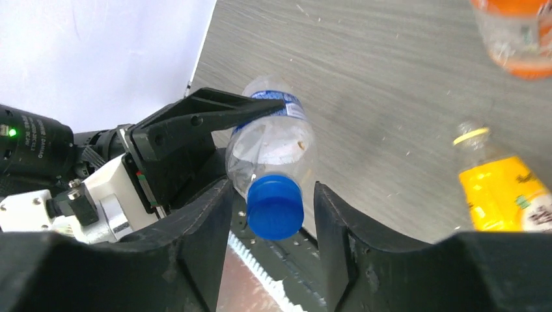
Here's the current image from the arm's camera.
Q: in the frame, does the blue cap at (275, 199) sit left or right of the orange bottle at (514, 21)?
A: left
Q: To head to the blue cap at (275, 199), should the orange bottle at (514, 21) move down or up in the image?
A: down
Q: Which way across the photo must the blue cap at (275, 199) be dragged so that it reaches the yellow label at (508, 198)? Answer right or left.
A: right
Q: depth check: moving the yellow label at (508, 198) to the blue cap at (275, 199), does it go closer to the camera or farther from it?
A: closer
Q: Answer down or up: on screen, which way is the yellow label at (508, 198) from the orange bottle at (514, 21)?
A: down
